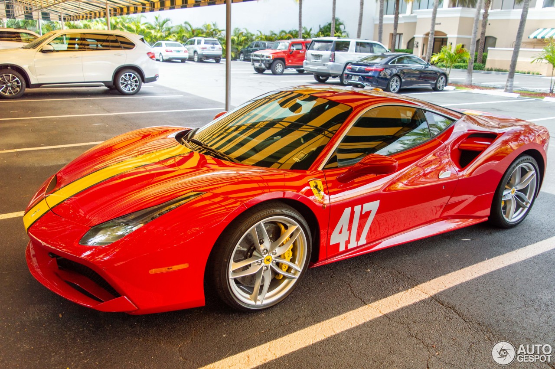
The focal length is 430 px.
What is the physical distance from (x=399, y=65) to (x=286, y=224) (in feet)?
45.1

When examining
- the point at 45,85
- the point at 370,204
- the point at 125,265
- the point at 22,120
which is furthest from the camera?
the point at 45,85

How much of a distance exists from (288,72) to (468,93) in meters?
9.39

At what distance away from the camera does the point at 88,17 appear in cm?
2875

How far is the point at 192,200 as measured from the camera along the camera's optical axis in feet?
7.91

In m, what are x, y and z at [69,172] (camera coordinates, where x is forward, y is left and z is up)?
(3.08, 1.51, 0.09)

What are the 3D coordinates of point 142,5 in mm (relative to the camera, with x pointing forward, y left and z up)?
(18109, 5715, 7601)

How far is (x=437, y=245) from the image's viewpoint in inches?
148

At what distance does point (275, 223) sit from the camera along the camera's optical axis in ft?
8.84

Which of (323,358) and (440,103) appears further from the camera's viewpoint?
(440,103)

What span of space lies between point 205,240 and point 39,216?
3.57ft

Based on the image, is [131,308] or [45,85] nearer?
[131,308]

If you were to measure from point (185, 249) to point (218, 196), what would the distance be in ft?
1.17

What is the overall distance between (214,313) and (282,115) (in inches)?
61.7

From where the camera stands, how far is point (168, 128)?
4.03 metres

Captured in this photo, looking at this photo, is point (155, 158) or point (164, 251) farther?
point (155, 158)

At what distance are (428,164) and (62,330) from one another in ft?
8.97

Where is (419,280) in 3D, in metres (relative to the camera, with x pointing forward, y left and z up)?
(3.18, -1.06, -0.72)

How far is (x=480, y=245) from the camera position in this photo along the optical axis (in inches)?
150

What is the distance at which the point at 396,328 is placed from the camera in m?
2.63

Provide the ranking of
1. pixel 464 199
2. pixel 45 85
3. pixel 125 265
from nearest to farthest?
pixel 125 265
pixel 464 199
pixel 45 85

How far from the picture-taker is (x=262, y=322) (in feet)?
8.64

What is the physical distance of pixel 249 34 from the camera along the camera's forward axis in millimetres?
37438
